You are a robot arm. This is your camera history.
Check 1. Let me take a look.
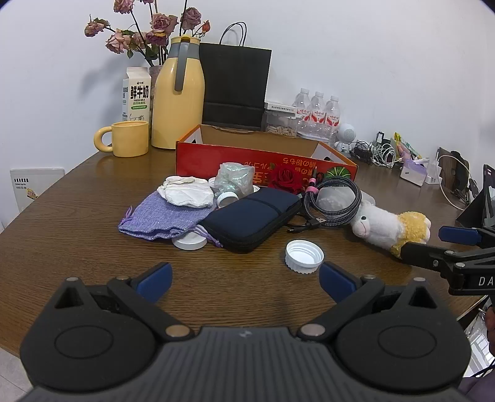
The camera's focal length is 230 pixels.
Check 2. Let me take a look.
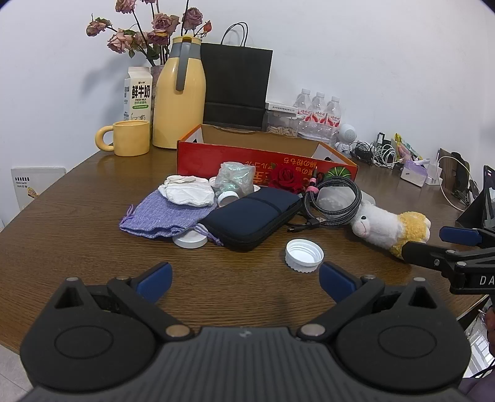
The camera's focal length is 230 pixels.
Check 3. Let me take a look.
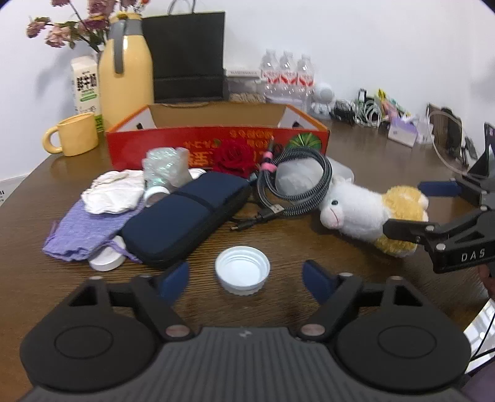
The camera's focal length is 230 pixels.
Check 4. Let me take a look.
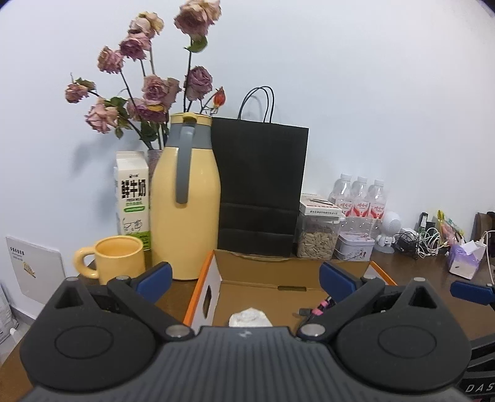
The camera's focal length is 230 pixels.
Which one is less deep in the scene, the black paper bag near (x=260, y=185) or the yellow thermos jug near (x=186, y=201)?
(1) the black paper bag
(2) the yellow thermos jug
2
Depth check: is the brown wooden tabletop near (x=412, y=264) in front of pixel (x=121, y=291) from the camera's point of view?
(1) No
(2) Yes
1
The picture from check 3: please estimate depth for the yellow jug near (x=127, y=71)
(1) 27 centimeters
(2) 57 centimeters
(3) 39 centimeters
3
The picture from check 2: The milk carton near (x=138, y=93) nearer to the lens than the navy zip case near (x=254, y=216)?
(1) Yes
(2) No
2
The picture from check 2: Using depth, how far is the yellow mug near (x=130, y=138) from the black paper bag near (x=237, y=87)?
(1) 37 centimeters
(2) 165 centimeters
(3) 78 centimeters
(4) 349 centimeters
1
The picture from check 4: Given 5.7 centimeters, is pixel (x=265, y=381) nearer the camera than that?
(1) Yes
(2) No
1
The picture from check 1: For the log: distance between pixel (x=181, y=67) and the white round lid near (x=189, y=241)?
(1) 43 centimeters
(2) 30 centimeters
1
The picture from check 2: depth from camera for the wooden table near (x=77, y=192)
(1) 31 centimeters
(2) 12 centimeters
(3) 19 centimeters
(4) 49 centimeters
1
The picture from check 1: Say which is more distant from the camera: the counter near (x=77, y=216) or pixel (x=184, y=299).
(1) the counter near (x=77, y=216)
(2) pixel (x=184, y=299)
1
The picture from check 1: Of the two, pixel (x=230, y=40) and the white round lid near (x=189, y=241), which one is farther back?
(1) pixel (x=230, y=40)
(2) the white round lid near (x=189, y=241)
1
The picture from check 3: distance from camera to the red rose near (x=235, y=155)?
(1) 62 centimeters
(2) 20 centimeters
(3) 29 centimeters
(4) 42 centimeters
3
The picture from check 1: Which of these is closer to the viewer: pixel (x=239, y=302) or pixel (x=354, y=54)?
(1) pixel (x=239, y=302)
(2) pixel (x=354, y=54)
1
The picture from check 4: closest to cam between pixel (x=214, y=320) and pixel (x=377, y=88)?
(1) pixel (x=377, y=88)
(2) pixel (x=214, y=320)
2
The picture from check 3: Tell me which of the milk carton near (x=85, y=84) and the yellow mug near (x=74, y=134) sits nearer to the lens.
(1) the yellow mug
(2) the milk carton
1
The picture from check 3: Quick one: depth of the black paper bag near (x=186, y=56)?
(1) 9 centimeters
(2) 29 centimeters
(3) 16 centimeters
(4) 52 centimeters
4
